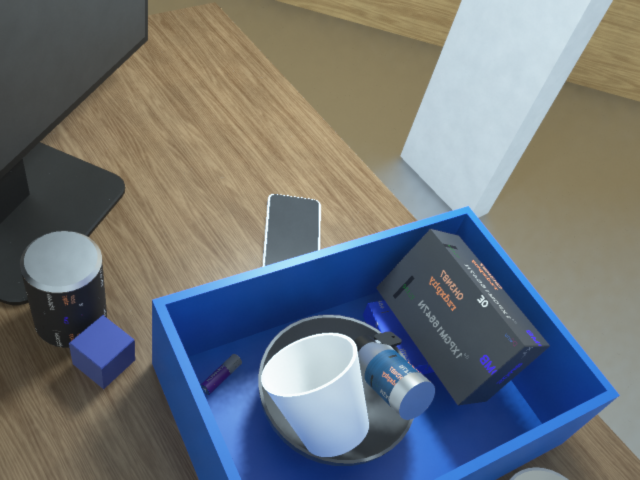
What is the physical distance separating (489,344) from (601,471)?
0.709 feet

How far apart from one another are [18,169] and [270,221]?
0.301m

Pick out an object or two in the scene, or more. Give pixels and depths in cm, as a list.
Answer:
- cup (325, 407): 56.8 cm
- can (63, 285): 61.6 cm

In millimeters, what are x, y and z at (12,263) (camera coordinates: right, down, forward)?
(-341, 26, 736)

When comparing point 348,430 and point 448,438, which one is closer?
point 348,430

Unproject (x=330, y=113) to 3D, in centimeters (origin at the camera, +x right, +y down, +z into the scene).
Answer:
(3.8, -46.1, 241.5)

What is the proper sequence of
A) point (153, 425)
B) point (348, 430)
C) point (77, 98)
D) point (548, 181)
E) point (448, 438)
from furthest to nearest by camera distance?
point (548, 181), point (77, 98), point (448, 438), point (153, 425), point (348, 430)

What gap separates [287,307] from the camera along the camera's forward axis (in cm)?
73.5

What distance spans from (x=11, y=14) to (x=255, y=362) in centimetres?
42.2

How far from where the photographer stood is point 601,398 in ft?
2.107

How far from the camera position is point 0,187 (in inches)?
29.00

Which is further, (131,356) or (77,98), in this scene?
(77,98)

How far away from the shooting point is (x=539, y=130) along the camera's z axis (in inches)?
102.37

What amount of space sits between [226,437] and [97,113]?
0.504 m

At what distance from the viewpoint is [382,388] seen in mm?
621

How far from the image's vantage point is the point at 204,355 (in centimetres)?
71.8

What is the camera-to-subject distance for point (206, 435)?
555mm

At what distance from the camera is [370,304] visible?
0.772m
